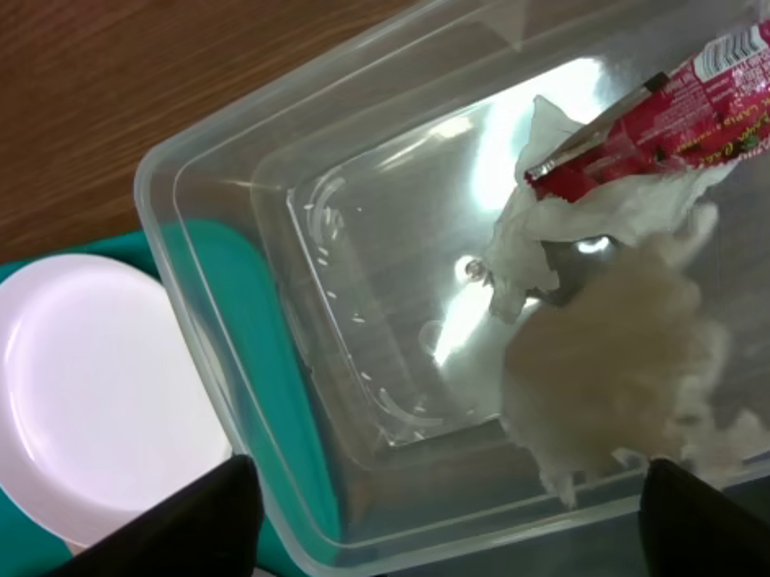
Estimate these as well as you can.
Suppose the crinkled red wrapper was the goal and the gripper had been traveling to the right as the camera sees it. Has it overshot or stopped short?
a: overshot b: stopped short
Answer: b
If every pixel's y were replaced by height minus y, which side would the plate at (98,433) land on, right or left?
a: right b: left
Answer: b
